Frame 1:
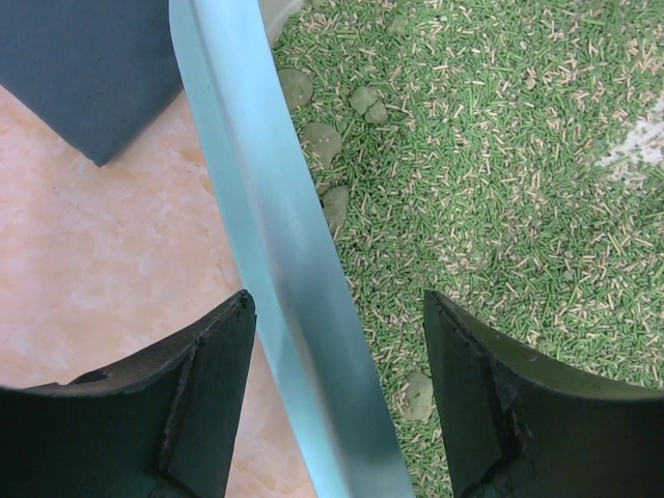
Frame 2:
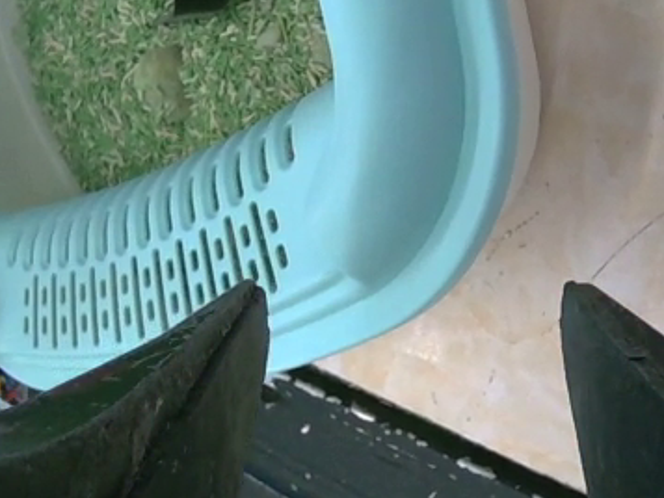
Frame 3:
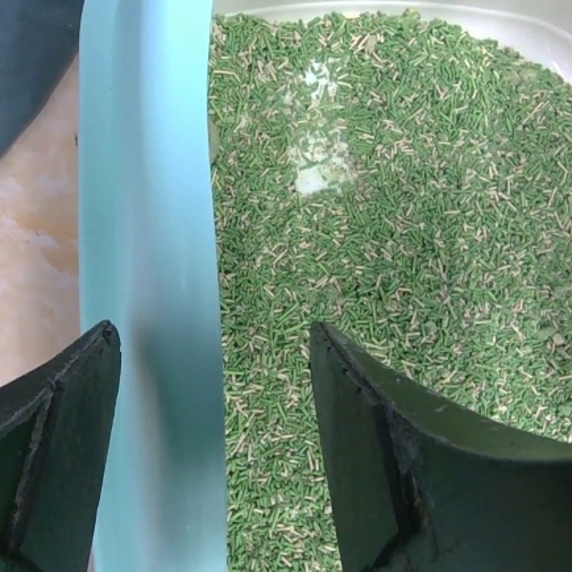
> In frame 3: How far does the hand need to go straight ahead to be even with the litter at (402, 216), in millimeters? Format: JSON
{"answer_mm": 127}
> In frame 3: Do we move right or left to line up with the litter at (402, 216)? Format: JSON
{"answer": "right"}
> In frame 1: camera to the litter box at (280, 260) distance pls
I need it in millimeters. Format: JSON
{"answer_mm": 116}
